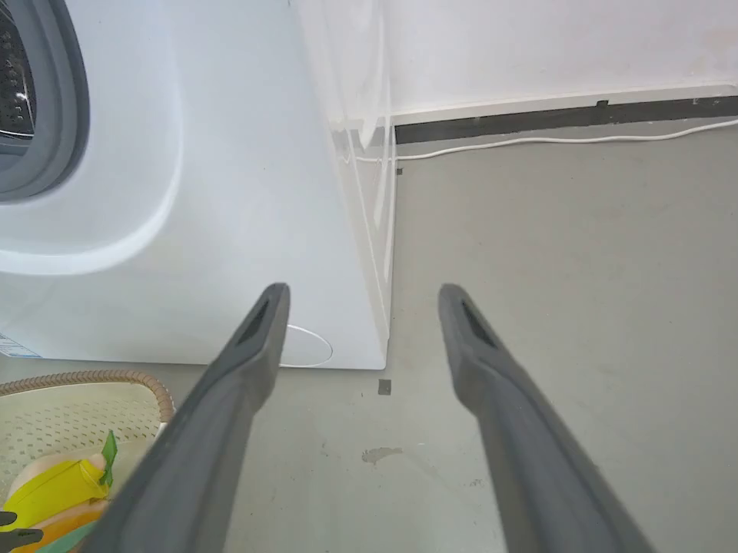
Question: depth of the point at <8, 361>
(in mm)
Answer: 619 mm

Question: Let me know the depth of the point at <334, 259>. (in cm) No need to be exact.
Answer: 33 cm

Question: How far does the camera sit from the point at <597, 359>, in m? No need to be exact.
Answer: 0.49 m

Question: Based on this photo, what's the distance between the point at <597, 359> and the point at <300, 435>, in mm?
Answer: 395 mm

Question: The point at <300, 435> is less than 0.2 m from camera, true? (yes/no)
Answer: no

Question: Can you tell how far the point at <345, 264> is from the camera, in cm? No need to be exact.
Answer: 33 cm

